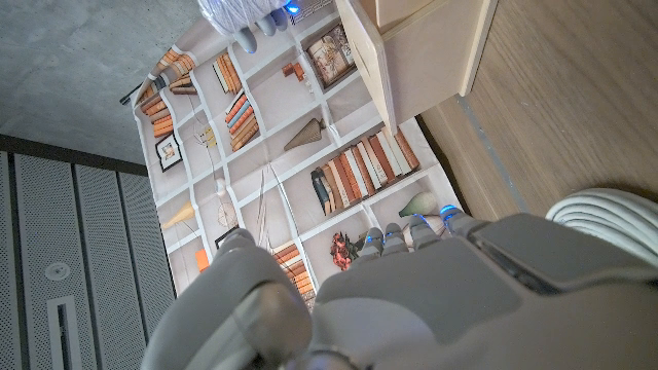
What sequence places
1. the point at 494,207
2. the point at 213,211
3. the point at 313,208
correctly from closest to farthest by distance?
the point at 494,207, the point at 313,208, the point at 213,211

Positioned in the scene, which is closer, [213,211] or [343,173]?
[343,173]

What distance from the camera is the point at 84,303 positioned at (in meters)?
1.028

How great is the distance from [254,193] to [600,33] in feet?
2.178

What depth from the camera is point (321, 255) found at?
589 millimetres

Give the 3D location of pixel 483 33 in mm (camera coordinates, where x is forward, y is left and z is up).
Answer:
(218, -147, 144)

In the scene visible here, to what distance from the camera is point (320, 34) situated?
0.656 m

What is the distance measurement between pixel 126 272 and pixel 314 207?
122.6 centimetres

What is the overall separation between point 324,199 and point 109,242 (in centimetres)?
129.3

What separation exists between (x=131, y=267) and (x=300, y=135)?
48.83 inches

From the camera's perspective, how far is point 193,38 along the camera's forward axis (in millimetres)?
777

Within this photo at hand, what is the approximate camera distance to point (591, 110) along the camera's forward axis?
0.157 meters

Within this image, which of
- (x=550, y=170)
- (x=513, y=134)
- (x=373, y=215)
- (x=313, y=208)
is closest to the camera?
(x=550, y=170)

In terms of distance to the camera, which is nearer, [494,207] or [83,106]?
[494,207]

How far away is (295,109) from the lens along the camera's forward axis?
0.676 metres

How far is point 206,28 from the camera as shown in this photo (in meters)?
0.759

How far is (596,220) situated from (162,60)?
43.63 inches

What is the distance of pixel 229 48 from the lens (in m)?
0.742

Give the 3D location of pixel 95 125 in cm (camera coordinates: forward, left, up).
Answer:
(114.1, 117.6, 32.5)

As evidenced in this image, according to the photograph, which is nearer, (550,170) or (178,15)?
(550,170)

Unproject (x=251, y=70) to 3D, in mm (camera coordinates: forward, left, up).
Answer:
(708, 245, 360)

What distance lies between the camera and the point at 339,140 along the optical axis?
0.604 metres
